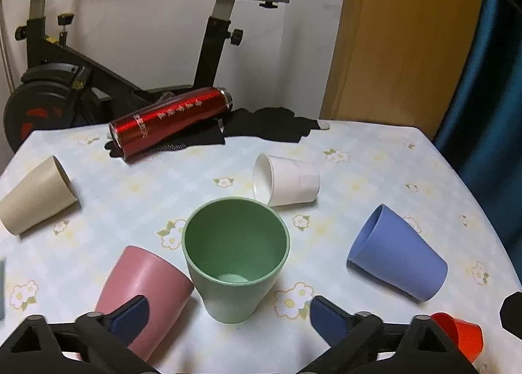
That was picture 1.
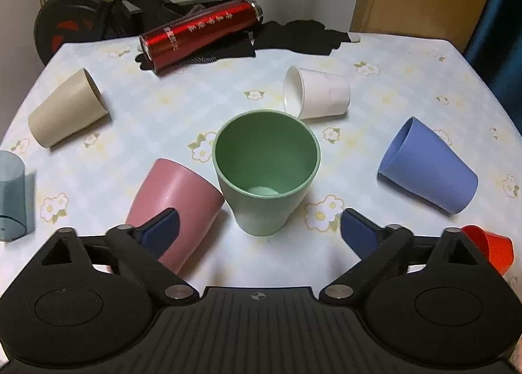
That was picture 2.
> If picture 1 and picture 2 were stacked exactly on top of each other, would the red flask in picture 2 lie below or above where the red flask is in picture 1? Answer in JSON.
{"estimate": "above"}
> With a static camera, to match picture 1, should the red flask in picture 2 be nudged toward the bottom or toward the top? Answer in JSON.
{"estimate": "toward the bottom"}
